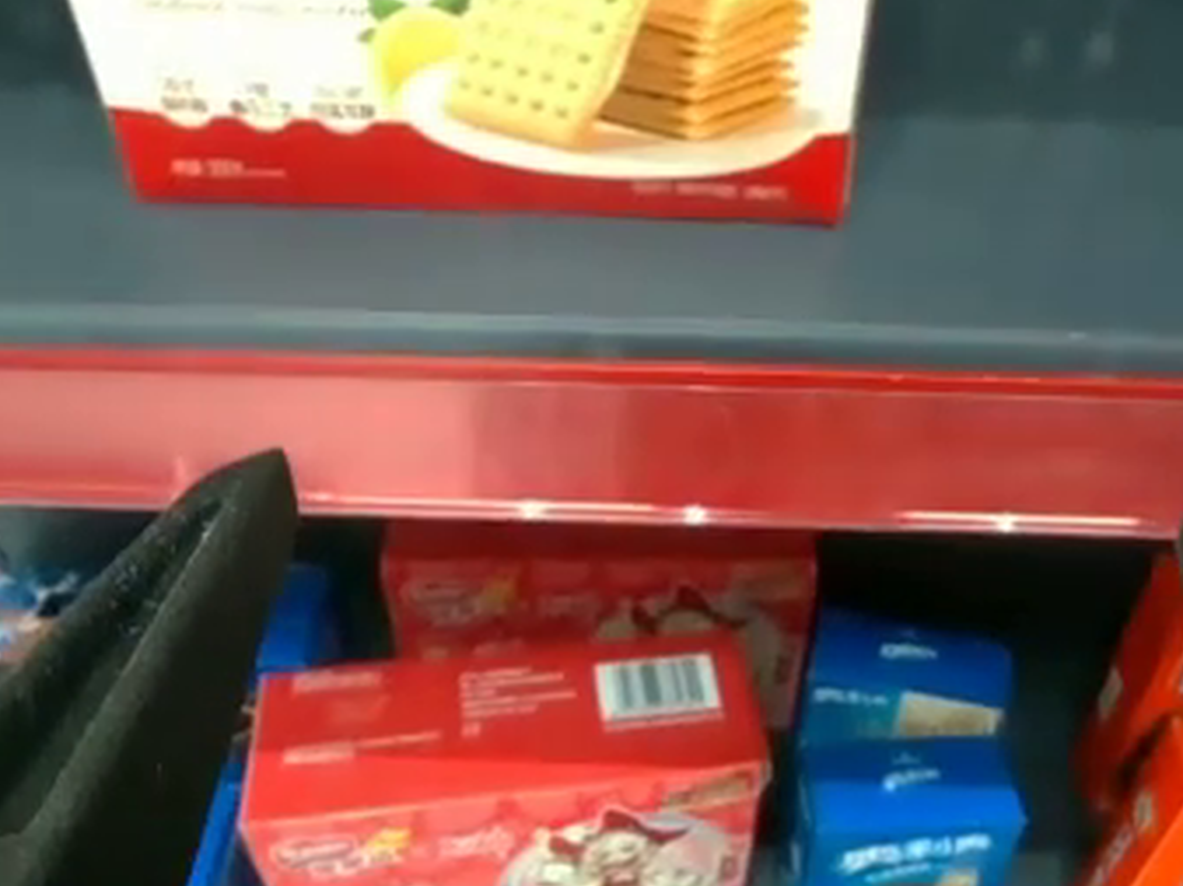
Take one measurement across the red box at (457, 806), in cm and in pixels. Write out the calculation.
Actual size: about 22.3 cm
Endpoints: (247, 836), (763, 763)
Apparent size = sqrt((763 - 247)^2 + (836 - 763)^2) = 521 px
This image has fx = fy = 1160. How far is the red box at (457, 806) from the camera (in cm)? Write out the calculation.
Distance from the camera = focal length * actual size / apparent size = 1160 * 22.3 / 521 = 49.7 cm
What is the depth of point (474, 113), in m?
0.295
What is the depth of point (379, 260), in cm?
30.3
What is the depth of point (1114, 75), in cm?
38.3
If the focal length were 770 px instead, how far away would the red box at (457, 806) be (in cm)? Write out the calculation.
Distance from the camera = focal length * actual size / apparent size = 770 * 22.3 / 521 = 33.0 cm
